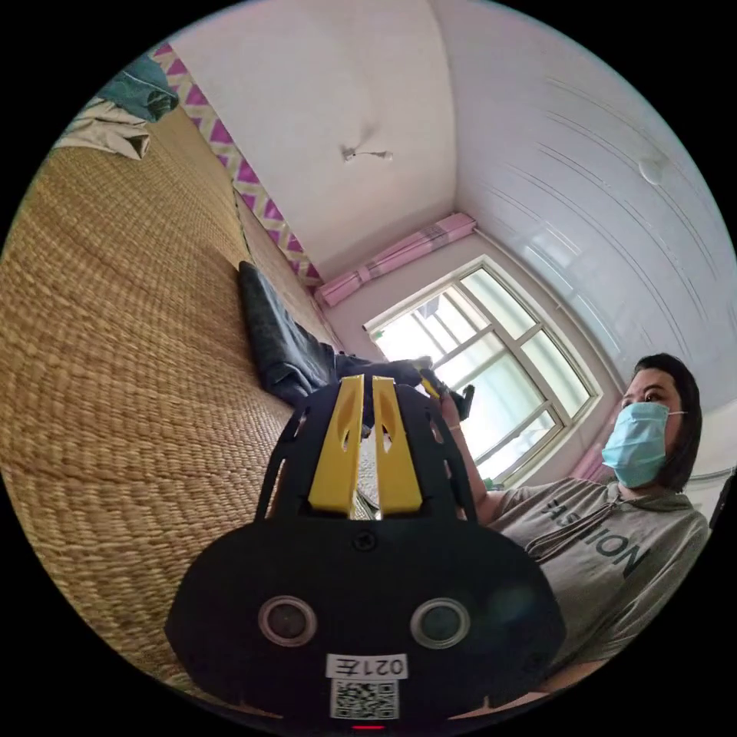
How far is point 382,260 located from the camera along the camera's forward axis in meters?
2.967

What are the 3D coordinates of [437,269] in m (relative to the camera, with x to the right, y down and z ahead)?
(1.049, -1.652, 3.067)

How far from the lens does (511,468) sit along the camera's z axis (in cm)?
249.2

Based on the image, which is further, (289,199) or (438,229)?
(438,229)

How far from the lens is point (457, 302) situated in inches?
123.52

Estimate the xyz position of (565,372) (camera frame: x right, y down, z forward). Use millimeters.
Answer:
(3006, -40, 2534)

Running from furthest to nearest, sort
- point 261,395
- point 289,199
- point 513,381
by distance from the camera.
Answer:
point 513,381, point 289,199, point 261,395

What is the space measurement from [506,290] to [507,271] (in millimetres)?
319

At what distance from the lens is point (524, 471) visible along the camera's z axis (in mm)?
2422

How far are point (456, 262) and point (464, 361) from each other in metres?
1.625

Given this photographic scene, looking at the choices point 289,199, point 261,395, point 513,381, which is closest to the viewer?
point 261,395

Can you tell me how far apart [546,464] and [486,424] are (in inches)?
45.52

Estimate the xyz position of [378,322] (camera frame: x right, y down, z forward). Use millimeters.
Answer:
(101, -758, 3072)

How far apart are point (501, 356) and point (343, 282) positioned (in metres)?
2.551

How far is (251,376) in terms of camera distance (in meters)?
0.289

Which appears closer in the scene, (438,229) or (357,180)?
(357,180)

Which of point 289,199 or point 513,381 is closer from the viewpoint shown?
point 289,199

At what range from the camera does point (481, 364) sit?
111.64 inches

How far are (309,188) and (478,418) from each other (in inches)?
140.63

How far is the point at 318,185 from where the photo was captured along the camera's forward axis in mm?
1869

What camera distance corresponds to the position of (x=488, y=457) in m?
2.563

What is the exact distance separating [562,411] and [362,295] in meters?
3.487

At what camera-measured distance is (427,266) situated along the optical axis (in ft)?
10.180
